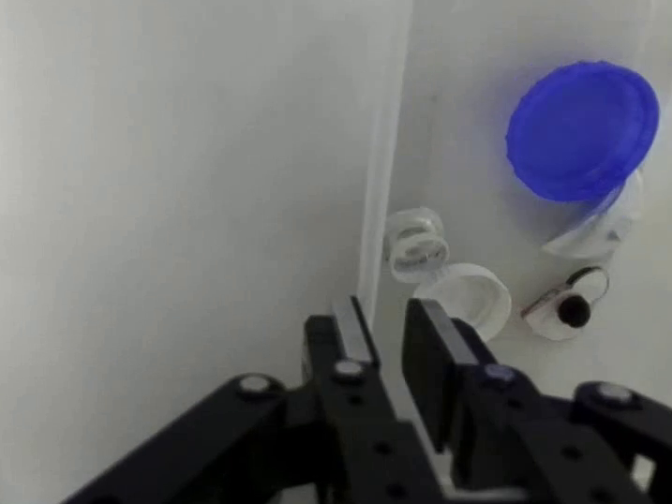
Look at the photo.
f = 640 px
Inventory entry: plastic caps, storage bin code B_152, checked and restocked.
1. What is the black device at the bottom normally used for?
It is a gripper, used for grasping and picking up objects.
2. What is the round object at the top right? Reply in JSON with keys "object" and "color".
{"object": "lid", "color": "blue"}
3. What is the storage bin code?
The storage bin code is B_152.
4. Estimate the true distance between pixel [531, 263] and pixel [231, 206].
about 4.3 inches
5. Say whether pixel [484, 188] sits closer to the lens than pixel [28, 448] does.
yes
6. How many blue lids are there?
There is one blue lid.
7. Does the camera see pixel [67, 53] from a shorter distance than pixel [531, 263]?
yes
